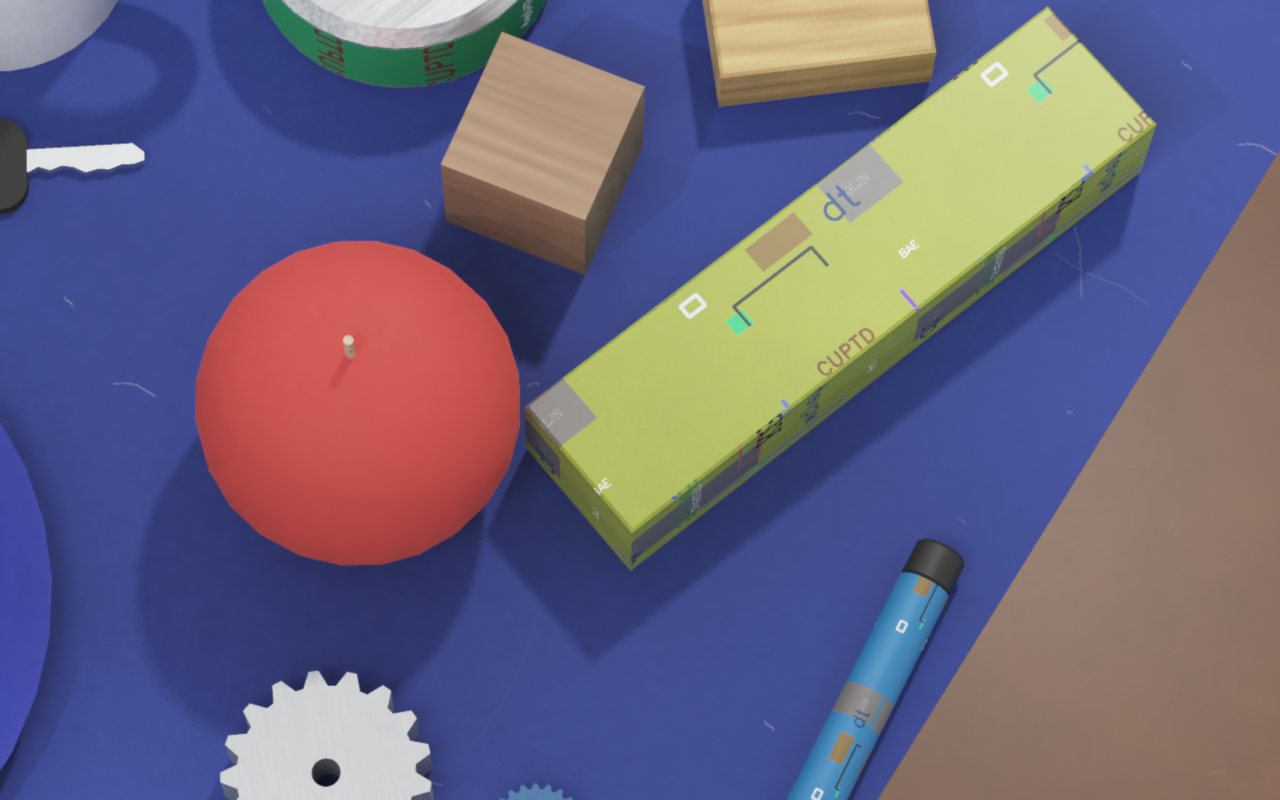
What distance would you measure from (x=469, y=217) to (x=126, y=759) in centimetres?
17.2

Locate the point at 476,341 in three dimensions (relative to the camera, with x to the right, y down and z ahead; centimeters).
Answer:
(-4.1, -1.5, 105.1)

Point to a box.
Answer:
(837,287)

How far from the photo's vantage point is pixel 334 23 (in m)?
1.113

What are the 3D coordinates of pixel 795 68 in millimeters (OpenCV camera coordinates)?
(42, -90, 1124)

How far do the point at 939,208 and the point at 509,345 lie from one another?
0.395 feet

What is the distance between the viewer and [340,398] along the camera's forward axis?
3.392 ft

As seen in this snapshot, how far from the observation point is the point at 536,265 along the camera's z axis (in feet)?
3.698

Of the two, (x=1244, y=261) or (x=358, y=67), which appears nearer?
(x=358, y=67)

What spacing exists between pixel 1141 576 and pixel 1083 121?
76.0 cm

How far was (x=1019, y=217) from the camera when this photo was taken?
109.5 cm

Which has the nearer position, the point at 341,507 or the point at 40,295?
the point at 341,507

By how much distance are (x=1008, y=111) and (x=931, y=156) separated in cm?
2.4

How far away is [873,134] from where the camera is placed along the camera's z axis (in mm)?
1141

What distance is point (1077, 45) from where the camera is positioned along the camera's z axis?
3.645 ft

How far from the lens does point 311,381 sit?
3.397 ft

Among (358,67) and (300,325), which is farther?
(358,67)

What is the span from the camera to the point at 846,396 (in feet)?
3.640
